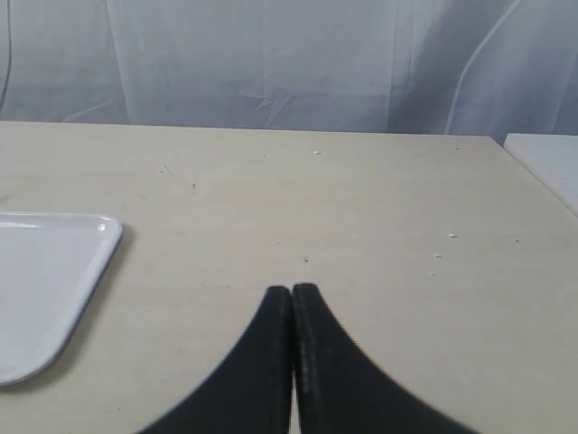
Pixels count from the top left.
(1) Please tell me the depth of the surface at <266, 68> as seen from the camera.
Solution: around 76.4 cm
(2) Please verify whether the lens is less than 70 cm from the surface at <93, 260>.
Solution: yep
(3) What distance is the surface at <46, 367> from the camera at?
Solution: around 30.7 cm
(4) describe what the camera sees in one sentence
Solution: A mostly bare light wood tabletop with part of a white tray on the left, dark pointed gripper fingers at the bottom, and a pale grey sheet-like backdrop behind.
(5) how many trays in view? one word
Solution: One
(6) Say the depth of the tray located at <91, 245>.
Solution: around 41.8 cm
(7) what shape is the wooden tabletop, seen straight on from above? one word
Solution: Rectangular
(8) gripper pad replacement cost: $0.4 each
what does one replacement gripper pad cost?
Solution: $0.4 each
